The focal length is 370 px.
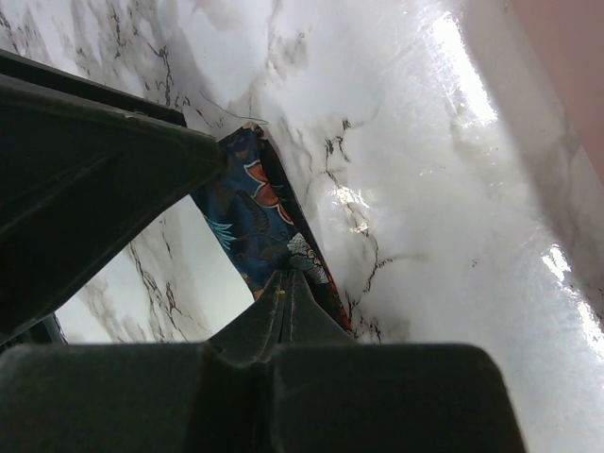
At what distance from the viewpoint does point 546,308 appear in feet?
0.394

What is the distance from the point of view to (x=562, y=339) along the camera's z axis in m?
0.120

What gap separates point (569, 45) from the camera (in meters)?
0.106

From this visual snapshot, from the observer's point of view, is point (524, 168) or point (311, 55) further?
point (311, 55)

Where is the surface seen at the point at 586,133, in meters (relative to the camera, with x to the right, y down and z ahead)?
(0.083, -0.028, 0.108)

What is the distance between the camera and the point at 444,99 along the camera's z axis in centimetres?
12.2

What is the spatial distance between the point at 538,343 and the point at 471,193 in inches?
2.17

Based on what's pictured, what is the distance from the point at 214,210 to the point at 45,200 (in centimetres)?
5.8

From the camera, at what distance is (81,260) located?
10.4 cm

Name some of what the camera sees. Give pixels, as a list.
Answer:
- tie [248,213]

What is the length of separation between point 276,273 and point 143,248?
0.297 ft

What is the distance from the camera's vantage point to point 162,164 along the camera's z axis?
112 mm

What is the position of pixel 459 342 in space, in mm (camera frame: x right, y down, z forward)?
(56, 41, 134)

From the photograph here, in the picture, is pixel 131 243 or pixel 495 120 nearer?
pixel 495 120

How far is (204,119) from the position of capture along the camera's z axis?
0.531ft

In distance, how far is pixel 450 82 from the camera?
0.120 meters

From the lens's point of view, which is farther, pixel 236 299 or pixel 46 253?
pixel 236 299

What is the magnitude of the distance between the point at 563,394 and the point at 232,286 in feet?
0.436
